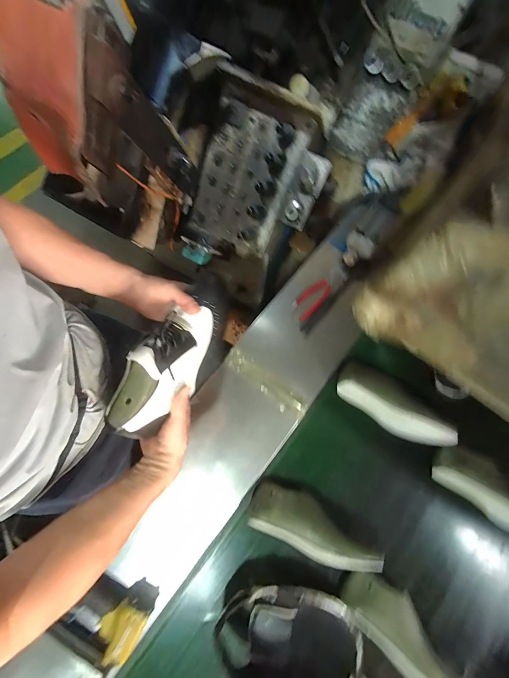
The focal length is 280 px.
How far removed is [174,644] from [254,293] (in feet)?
3.620

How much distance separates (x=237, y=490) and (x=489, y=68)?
1417mm

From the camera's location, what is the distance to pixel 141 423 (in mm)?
379

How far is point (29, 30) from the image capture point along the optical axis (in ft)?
1.267

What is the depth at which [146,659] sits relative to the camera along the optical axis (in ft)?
1.929

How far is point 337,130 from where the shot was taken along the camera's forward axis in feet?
2.806

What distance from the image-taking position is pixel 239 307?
1.360 metres

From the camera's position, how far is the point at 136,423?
375 mm

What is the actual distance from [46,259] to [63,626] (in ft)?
2.158

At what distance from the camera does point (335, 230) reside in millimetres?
765

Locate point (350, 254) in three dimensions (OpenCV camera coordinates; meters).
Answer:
(0.242, -0.215, 0.702)

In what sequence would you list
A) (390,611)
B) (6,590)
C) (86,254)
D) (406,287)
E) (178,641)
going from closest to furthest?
(406,287) → (6,590) → (86,254) → (390,611) → (178,641)

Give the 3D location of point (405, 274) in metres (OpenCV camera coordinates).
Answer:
(0.124, -0.053, 0.228)

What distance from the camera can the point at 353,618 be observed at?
535mm

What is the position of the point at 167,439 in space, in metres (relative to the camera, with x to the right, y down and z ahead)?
(-0.127, 0.147, 0.406)

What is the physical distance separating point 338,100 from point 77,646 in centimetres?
141.8

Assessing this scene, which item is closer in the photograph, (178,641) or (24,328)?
(24,328)

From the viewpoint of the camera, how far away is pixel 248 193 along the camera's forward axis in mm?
765

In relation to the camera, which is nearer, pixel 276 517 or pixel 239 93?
pixel 276 517

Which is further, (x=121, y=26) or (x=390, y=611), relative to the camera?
(x=390, y=611)

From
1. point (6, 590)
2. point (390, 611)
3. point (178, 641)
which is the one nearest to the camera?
point (6, 590)

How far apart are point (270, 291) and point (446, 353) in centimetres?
96.2

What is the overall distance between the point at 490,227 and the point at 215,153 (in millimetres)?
770
